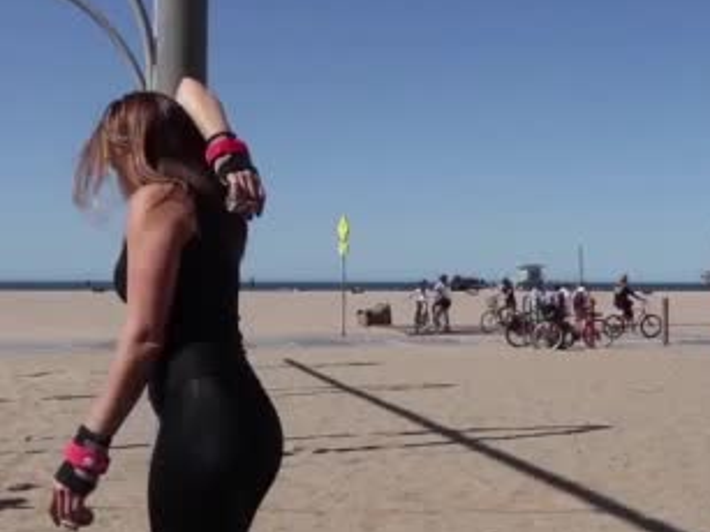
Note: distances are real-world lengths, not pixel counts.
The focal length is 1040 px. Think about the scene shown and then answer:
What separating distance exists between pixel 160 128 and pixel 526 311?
23479 millimetres

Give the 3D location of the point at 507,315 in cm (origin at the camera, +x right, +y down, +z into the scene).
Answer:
(383, 125, 2597)

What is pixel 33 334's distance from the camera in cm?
2976

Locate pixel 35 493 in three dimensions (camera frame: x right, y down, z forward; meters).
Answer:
(-2.16, 1.56, 7.44)

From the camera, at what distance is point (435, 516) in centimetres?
648

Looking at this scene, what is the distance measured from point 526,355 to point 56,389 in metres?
9.97

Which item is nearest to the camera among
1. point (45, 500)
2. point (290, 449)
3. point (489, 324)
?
point (45, 500)

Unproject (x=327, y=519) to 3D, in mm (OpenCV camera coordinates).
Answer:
(-167, 1577, 6548)

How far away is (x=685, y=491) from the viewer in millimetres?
7030

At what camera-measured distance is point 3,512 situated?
689 cm

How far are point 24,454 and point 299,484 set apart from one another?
275cm

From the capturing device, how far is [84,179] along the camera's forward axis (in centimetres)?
261

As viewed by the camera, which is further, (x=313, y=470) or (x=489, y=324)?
(x=489, y=324)

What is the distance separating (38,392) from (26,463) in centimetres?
568

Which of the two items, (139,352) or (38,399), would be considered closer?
(139,352)

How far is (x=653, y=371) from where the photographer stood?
16574 mm

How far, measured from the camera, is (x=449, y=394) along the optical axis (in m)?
13.4

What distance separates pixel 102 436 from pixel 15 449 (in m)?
7.42

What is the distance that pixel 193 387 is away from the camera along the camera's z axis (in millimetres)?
2341

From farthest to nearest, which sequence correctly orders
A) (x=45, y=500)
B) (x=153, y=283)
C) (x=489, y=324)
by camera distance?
(x=489, y=324) > (x=45, y=500) > (x=153, y=283)

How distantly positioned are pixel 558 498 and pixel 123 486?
3100 millimetres

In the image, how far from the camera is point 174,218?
2313mm
